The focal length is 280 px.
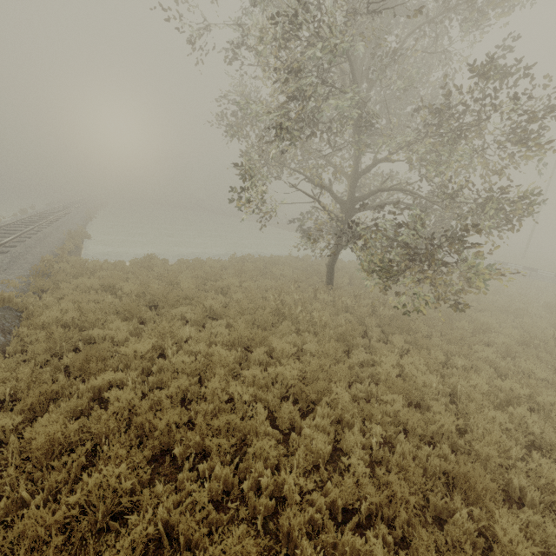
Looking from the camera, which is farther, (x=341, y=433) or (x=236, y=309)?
(x=236, y=309)

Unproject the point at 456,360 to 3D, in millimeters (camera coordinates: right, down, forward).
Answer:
(4887, 2271, 7609)

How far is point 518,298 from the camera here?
1471 cm

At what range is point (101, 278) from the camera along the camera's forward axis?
11383 mm

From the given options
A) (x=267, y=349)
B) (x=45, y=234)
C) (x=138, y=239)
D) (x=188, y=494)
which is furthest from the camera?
(x=138, y=239)

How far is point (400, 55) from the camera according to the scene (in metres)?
8.19

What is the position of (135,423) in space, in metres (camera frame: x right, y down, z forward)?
(-2.38, 2.44, 4.65)

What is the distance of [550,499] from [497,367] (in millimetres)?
4374

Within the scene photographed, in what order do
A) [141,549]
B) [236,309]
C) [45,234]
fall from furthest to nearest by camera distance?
[45,234], [236,309], [141,549]

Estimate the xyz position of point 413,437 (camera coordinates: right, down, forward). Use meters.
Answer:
(2.43, 2.85, 4.97)

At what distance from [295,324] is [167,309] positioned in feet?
13.9

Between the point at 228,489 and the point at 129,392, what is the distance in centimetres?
238

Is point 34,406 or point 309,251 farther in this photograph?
point 309,251

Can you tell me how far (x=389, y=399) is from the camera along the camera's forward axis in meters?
5.70

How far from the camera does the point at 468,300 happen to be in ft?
45.2

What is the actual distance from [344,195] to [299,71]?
10.8m

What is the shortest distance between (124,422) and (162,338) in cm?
311

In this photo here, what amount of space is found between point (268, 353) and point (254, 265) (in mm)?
8770

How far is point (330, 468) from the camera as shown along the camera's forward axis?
4.41m

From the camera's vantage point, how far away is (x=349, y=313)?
35.6ft

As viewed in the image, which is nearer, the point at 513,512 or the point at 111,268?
the point at 513,512

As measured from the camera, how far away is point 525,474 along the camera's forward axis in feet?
14.4

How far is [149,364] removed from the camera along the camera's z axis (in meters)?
6.33
